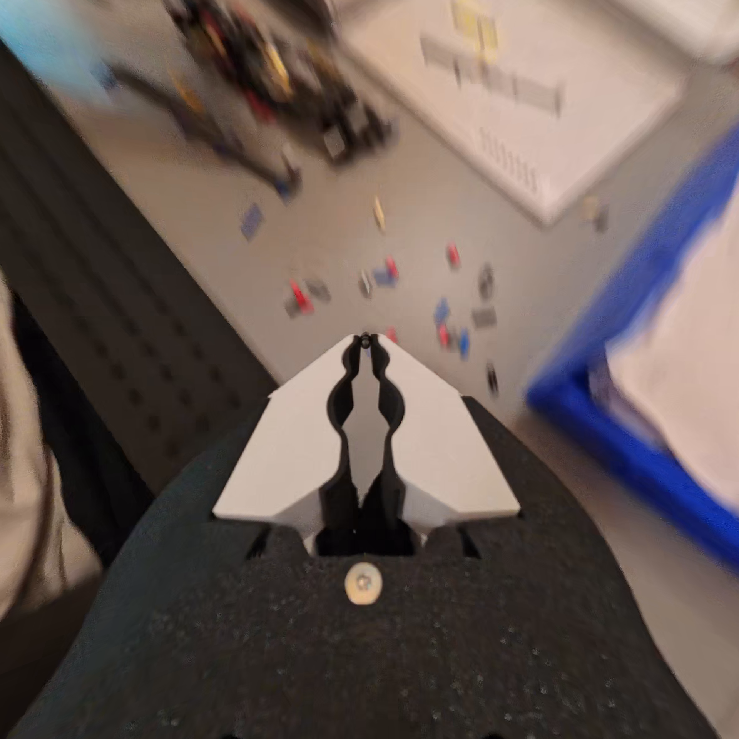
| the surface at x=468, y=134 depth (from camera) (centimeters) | 26.7 |
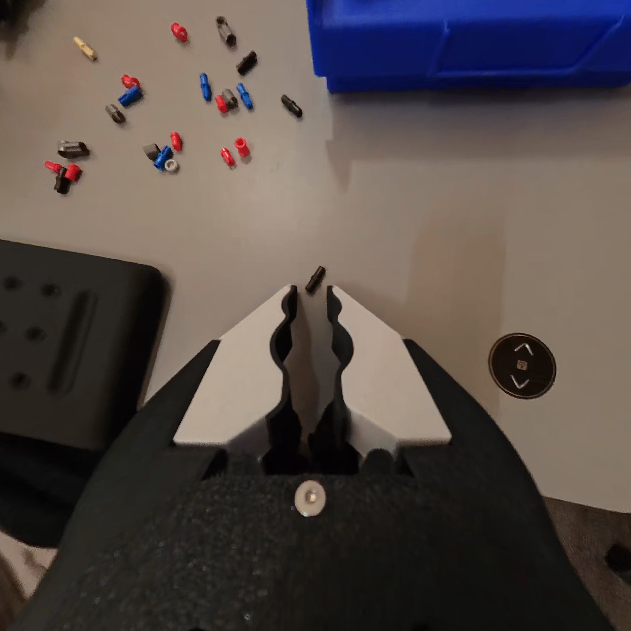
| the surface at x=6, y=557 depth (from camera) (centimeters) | 18.7 |
